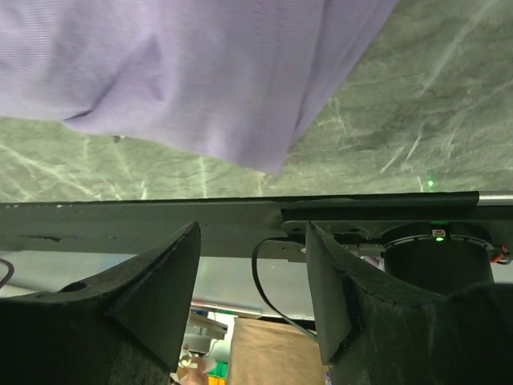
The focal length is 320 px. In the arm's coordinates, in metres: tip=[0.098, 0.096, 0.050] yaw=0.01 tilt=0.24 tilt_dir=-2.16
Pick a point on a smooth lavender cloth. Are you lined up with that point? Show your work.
Smooth lavender cloth: pixel (225, 79)
Going straight down, the gripper lands at: (262, 168)
Error right in the picture ≈ -0.014 m
Error up in the picture ≈ 0.054 m
Picture right, in the arm's axes = (cos(yaw), sin(yaw)) = (cos(0.01), sin(0.01)) = (1.000, 0.010)
Picture up, in the arm's axes = (-sin(yaw), cos(yaw)) = (-0.010, 1.000)
Move = error right × picture right + error up × picture up = -0.014 × (1.000, 0.010) + 0.054 × (-0.010, 1.000) = (-0.015, 0.054) m
Target = tip + move = (0.098, 0.096) + (-0.015, 0.054) = (0.083, 0.150) m
Distance to move = √((-0.015)² + 0.054²) = 0.056 m
Lined up (within 0.02 m)? 0.056 ≥ 0.02, so no
